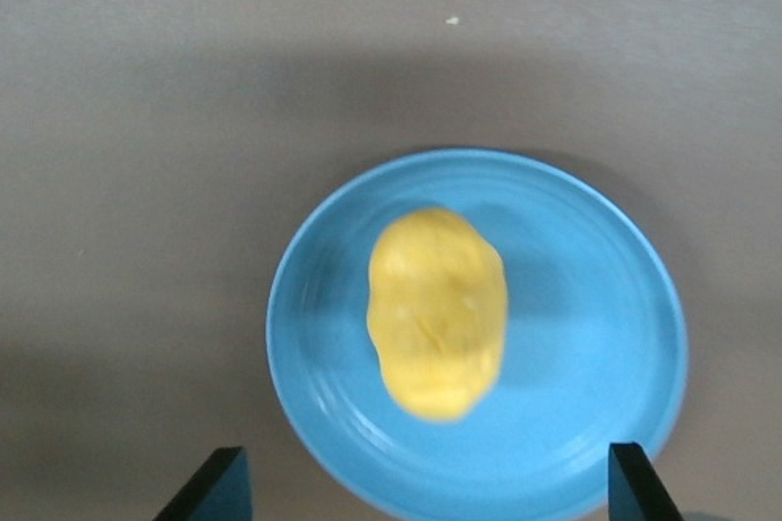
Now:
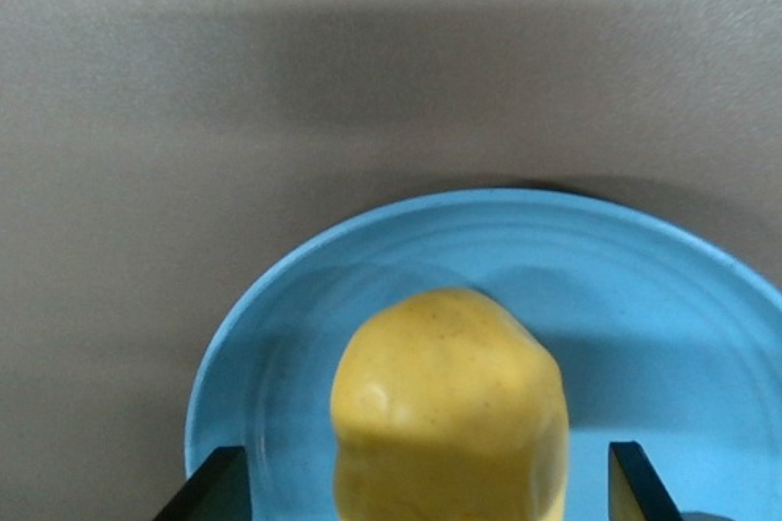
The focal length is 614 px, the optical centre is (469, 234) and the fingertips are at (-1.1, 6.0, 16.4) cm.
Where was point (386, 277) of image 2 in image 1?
[399, 207]
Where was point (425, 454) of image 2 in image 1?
[426, 291]
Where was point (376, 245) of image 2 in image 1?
[394, 185]
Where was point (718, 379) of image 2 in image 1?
[598, 278]
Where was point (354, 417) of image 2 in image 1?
[386, 273]
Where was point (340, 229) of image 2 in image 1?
[372, 173]
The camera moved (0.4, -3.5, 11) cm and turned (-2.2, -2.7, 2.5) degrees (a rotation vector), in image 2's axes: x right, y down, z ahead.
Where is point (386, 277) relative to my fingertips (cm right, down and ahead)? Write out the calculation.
Same point in image 1: (399, 207)
Lens distortion: small
Corrected for the turn = (399, 207) rotated by (2.2, 2.7, -2.5) degrees = (426, 186)
Shift in y = 186 - 277 = -91 px
Pixels from centre = 186 - 234 = -48 px
Depth = (focal length · move down - pixels from centre · move ahead) / shift = (614 · (-3.5) - (-48) · 11) / (-91) = (-2149 - (-528)) / (-91) = -1621 / (-91) = 17.8 cm
Right of the camera = (x - centre x) · depth / focal length = (386 - 469) · 17.8 / 614 = -2.4 cm
Down from the camera = (y - centre y) · depth / focal length = (277 - 234) · 17.8 / 614 = 1.2 cm
From the fingertips = (right, down, depth) - fingertips = (-2.4, 1.2, 17.8) - (-1.1, 6.0, 16.4) = (-1.3, -4.8, 1.4) cm
Would the fingertips close on that exact spot? no
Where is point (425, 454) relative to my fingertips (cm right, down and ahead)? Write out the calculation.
Same point in image 1: (426, 291)
Lens distortion: small
Corrected for the turn = (426, 291) rotated by (2.2, 2.7, -2.5) degrees = (457, 268)
Shift in y = 268 - 454 = -186 px
Pixels from centre = 268 - 234 = 34 px
Depth = (focal length · move down - pixels from centre · move ahead) / shift = (614 · (-3.5) - 34 · 11) / (-186) = (-2149 - 374) / (-186) = -2523 / (-186) = 13.6 cm
Right of the camera = (x - centre x) · depth / focal length = (425 - 469) · 13.6 / 614 = -1.0 cm
Down from the camera = (y - centre y) · depth / focal length = (454 - 234) · 13.6 / 614 = 4.9 cm
From the fingertips = (right, down, depth) - fingertips = (-1.0, 4.9, 13.6) - (-1.1, 6.0, 16.4) = (0.1, -1.1, -2.8) cm
Would the fingertips close on that exact spot? maybe
